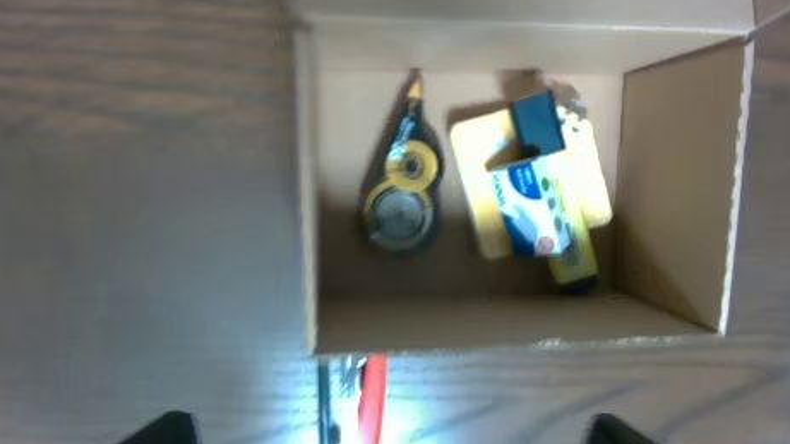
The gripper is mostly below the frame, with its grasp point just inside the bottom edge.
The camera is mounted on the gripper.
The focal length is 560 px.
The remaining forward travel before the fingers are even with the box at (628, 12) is 172 mm.
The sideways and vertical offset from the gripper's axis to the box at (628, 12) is 98 mm to the right and 58 mm up.
